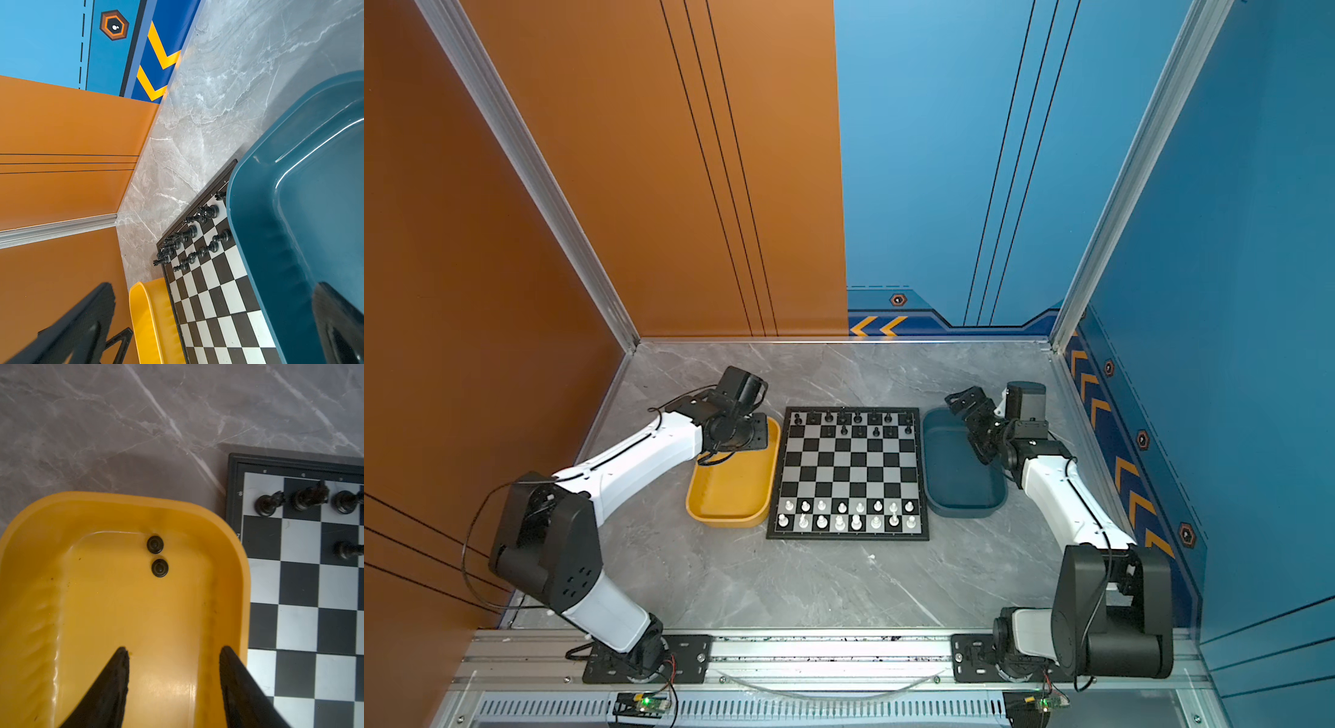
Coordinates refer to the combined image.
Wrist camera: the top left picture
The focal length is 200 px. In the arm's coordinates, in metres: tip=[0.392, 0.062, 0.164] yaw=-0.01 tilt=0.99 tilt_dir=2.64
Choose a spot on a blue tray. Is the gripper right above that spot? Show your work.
Blue tray: at (259, 236)
Spot straight below the gripper: (339, 230)
Error right in the image ≈ -0.060 m
Error up in the image ≈ -0.013 m
Image right, in the arm's axes = (cos(yaw), sin(yaw)) = (cos(-0.01), sin(-0.01)) = (1.000, -0.010)
Image up, in the arm's axes = (-sin(yaw), cos(yaw)) = (0.010, 1.000)
Move = error right * image right + error up * image up = -0.060 * (1.000, -0.010) + (-0.013) * (0.010, 1.000) = (-0.060, -0.012) m
Goal = tip + move = (0.392, 0.062) + (-0.060, -0.012) = (0.332, 0.050) m
Length of the move = sqrt((-0.060)^2 + (-0.012)^2) = 0.061 m
Lined up (within 0.02 m)? 0.061 >= 0.02, so no
